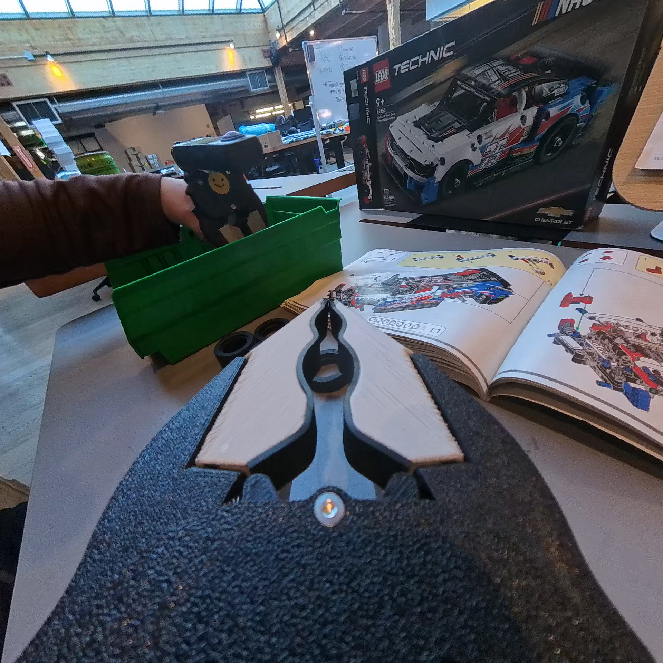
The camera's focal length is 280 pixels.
depth gap pixel (378, 164) vs pixel (611, 475): 45 cm
pixel (453, 59)–the dark brown sleeve at (79, 219) distance: 55 cm
range offset the dark brown sleeve at (79, 219) behind pixel (38, 606): 19 cm
pixel (448, 41) range from camera: 40 cm
relative depth pixel (453, 59) wrt pixel (589, 480): 25 cm
distance from camera to pixel (380, 147): 57 cm
